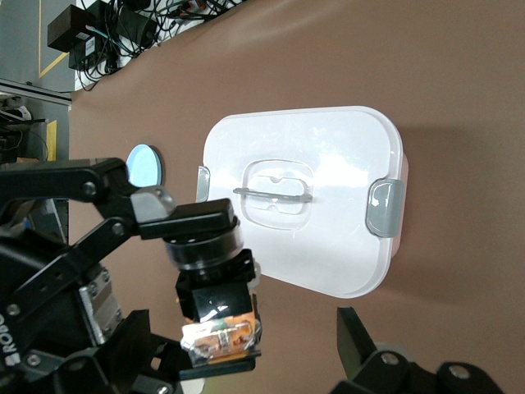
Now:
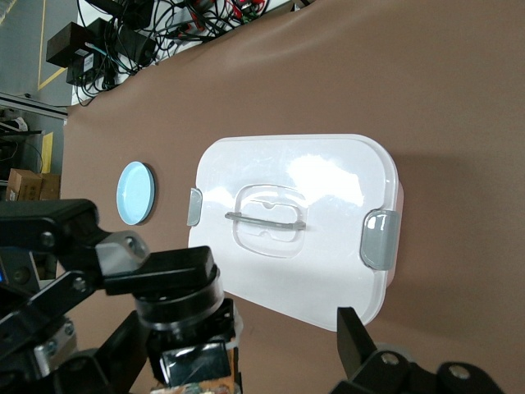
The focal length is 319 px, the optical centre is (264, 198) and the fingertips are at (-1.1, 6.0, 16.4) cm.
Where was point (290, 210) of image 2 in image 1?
[297, 183]
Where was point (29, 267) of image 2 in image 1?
[56, 232]
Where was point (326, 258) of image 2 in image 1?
[332, 229]
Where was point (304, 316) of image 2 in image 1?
[311, 284]
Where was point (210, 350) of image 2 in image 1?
[234, 288]
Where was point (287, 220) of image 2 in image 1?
[294, 192]
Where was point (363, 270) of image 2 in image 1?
[369, 238]
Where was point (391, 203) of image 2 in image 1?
[396, 172]
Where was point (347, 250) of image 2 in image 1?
[353, 220]
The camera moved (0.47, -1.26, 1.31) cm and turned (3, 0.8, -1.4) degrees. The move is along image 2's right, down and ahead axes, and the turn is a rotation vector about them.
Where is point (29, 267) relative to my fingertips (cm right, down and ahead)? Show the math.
In image 1: (56, 232)
Lens distortion: small
Corrected for the turn = (56, 232) rotated by (-3, -0.8, 1.4) degrees = (47, 244)
Disparity in y = 244 − 267 = -23 px
Pixels from centre = 244 − 198 = 46 px
Depth = (focal length × move down − pixels from centre × move ahead) / disparity = (319 × (-1.26) − 46 × 1.31) / (-23) = (-401.94 − 60.26) / (-23) = -462.2 / (-23) = 20.1 cm
Right of the camera ≈ -15.0 cm
Down from the camera ≈ 4.4 cm
Offset = (right, down, depth) − fingertips = (-15.0, 4.4, 20.1) − (-1.1, 6.0, 16.4) = (-13.9, -1.6, 3.7) cm
Between the fingers? no
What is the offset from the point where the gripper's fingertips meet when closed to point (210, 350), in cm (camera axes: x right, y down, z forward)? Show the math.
In image 1: (234, 288)
Lens distortion: small
Corrected for the turn = (234, 288) rotated by (-3, -0.8, 1.4) degrees = (227, 306)
Disparity in y = 306 − 350 = -44 px
Pixels from centre = 306 − 198 = 108 px
Depth = (focal length × move down − pixels from centre × move ahead) / disparity = (319 × (-1.26) − 108 × 1.31) / (-44) = (-401.94 − 141.48) / (-44) = -543.42 / (-44) = 12.4 cm
Right of the camera = (x − centre x) × depth / focal length = (210 − 264) × 12.4 / 319 = -2.1 cm
Down from the camera = (y − centre y) × depth / focal length = (350 − 198) × 12.4 / 319 = 5.9 cm
Offset = (right, down, depth) − fingertips = (-2.1, 5.9, 12.4) − (-1.1, 6.0, 16.4) = (-1.0, -0.1, -4.0) cm
Between the fingers? maybe
